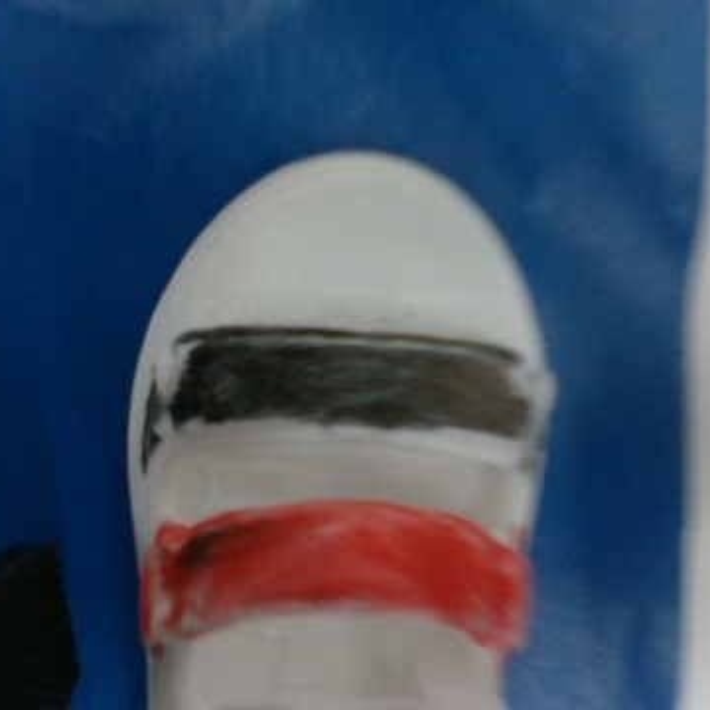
- Sideways, where's the shoe near column 340, row 474 compared to the fingertips? No need to be exact.
- Maybe 16 mm left.
- Give me the range from the camera to the shoe near column 340, row 474. No need to be exact.
- Approximately 120 mm.
- gripper cam: up or down to line up with the shoe near column 340, row 474?
- Shift up, then it points at the shoe near column 340, row 474.
